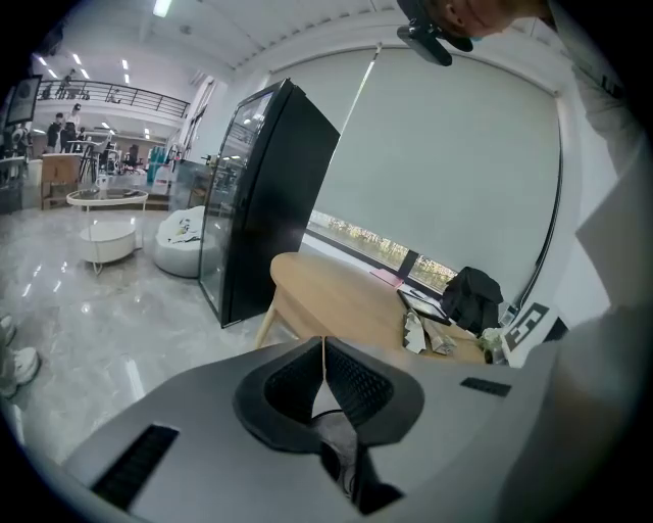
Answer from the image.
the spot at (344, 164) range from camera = 1036 millimeters
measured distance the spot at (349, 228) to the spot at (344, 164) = 509 millimeters
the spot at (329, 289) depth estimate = 420 millimeters
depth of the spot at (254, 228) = 544 millimeters
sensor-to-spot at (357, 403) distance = 65 millimeters
